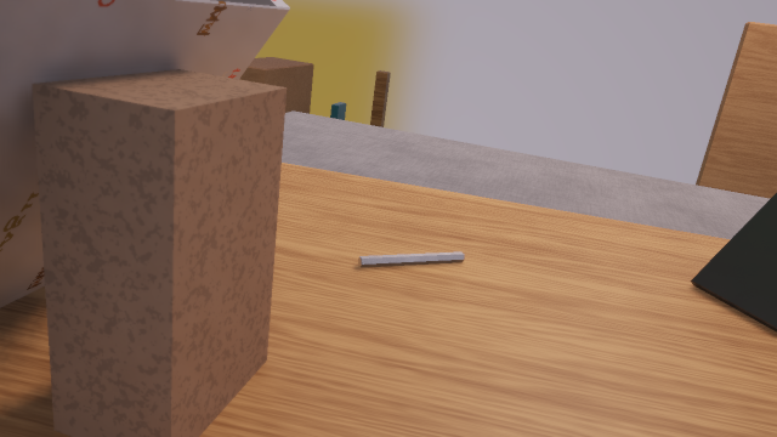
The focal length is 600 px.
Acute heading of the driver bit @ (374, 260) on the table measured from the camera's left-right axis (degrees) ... 23
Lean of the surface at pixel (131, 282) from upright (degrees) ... 0
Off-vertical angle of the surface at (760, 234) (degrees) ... 40
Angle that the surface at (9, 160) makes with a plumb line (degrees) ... 34
